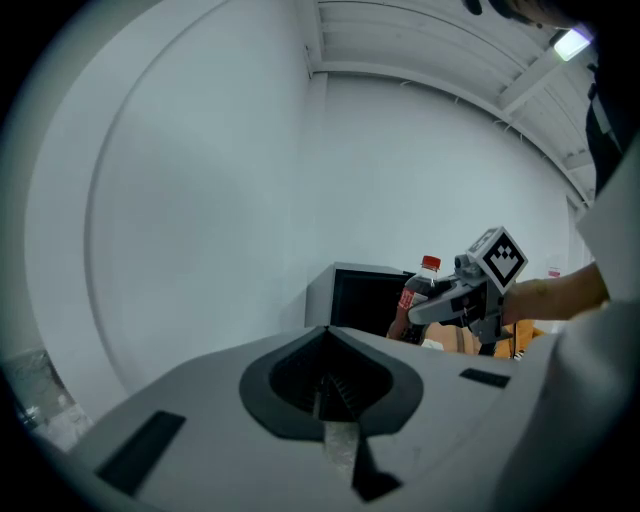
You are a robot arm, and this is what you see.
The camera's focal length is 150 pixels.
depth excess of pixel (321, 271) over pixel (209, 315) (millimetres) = 674
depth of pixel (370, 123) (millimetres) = 938
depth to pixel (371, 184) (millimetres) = 966
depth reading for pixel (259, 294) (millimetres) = 648
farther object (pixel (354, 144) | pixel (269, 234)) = pixel (354, 144)
